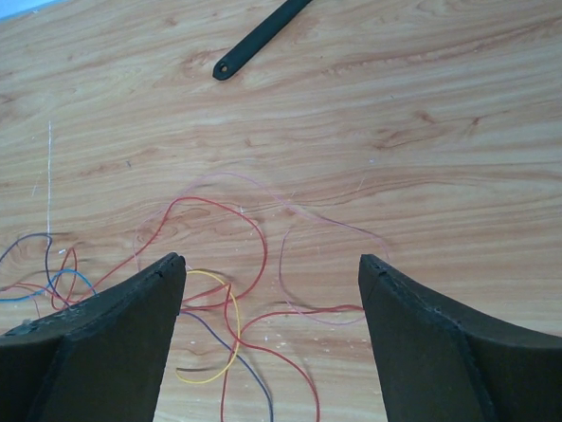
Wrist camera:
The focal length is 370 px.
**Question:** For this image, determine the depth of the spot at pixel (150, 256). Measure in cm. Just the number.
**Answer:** 36.2

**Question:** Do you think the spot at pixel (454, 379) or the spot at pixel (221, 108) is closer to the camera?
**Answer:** spot at pixel (454, 379)

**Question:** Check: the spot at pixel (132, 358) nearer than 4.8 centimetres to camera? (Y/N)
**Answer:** N

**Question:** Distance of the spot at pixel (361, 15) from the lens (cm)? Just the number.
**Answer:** 35.9

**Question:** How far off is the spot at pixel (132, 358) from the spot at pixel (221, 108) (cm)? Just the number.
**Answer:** 32.3

